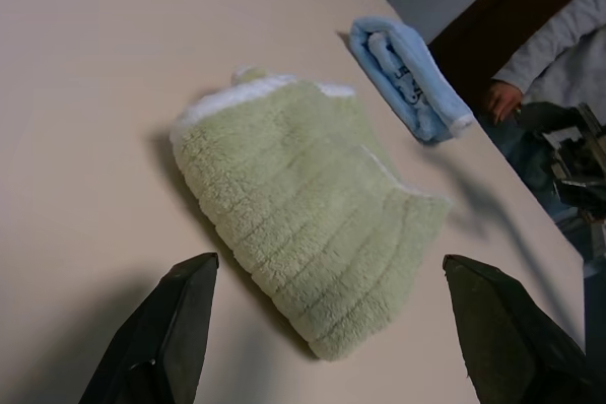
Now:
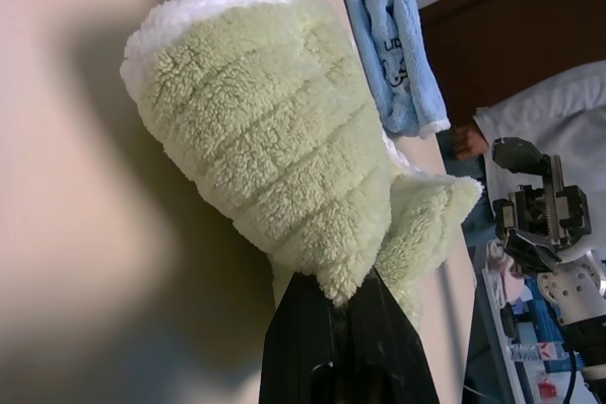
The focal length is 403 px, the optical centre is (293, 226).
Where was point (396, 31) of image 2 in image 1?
[401, 62]
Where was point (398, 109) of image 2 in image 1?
[424, 120]
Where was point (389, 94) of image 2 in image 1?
[412, 111]
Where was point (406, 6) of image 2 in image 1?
[401, 40]
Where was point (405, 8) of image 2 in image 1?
[401, 42]
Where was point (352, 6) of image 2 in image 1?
[360, 56]
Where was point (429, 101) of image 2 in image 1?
[448, 104]
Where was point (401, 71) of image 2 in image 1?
[416, 90]
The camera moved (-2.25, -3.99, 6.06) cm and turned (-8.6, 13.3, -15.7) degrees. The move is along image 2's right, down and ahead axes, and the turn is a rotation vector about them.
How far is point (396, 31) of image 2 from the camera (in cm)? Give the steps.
Match in image 1: (401, 62)
Lens distortion: small
Corrected for the turn = (401, 62) rotated by (8.6, -13.3, 15.7) degrees = (359, 22)
Parallax in x = 359 − 396 = -37 px
Pixels from centre = 359 − 293 = 66 px
Depth = (focal length × move right − pixels from centre × move ahead) ÷ parallax = (403 × (-2.25) − 66 × 6.06) ÷ (-37) = (-906.75 − 399.96) ÷ (-37) = -1306.71 ÷ (-37) = 35.3 cm
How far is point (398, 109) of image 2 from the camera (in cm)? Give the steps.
Match in image 1: (424, 120)
Lens distortion: small
Corrected for the turn = (424, 120) rotated by (8.6, -13.3, 15.7) degrees = (362, 88)
Parallax in x = 362 − 398 = -36 px
Pixels from centre = 362 − 293 = 69 px
Depth = (focal length × move right − pixels from centre × move ahead) ÷ parallax = (403 × (-2.25) − 69 × 6.06) ÷ (-36) = (-906.75 − 418.14) ÷ (-36) = -1324.89 ÷ (-36) = 36.8 cm
